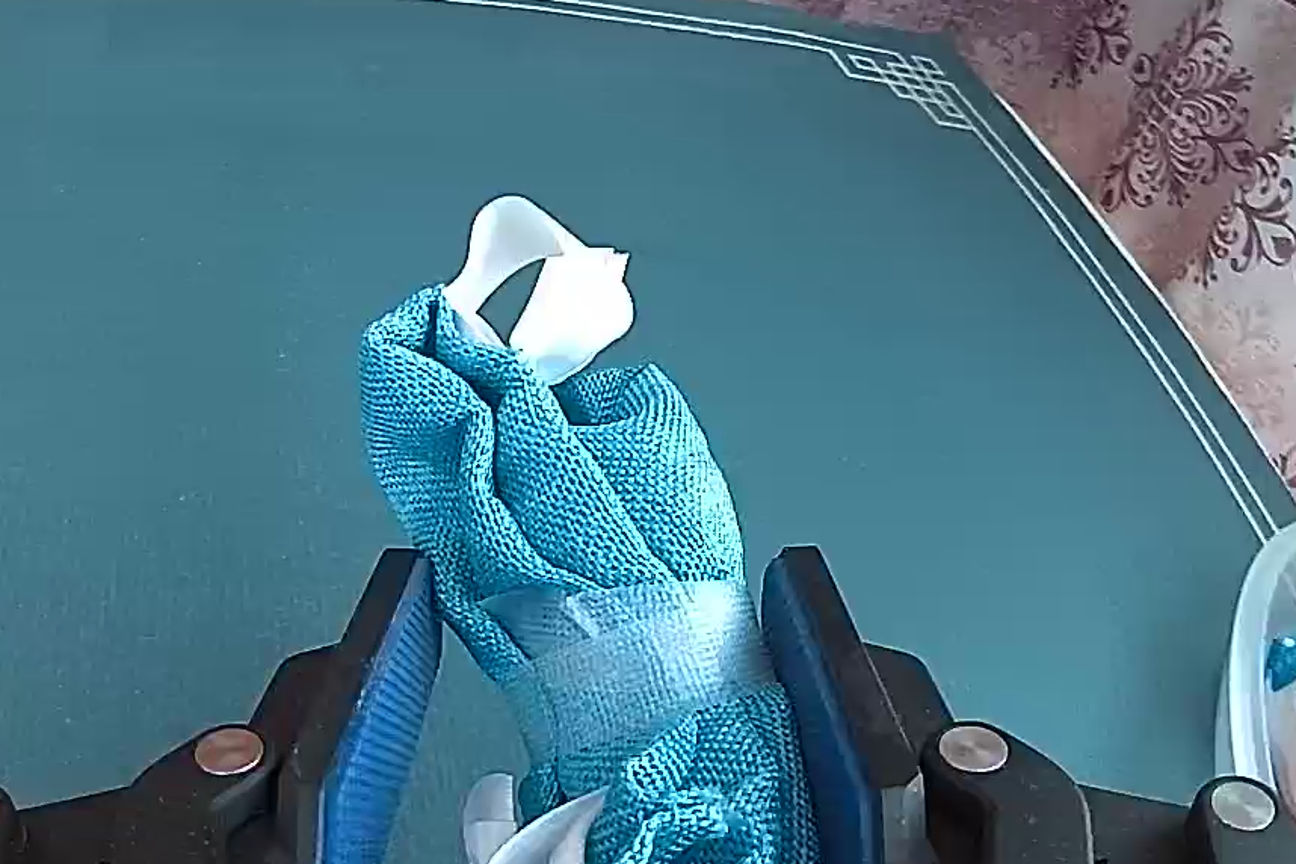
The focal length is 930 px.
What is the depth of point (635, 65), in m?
0.409
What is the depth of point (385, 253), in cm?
28.1
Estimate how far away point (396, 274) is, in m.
0.277
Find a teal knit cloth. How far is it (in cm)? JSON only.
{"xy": [589, 484], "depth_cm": 10.6}
